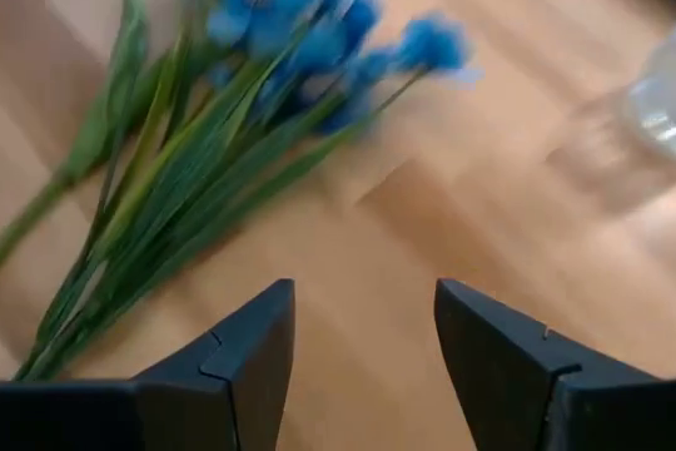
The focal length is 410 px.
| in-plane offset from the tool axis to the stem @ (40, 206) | left 12.2cm and up 0.9cm |
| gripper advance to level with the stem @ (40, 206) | 5.0cm |
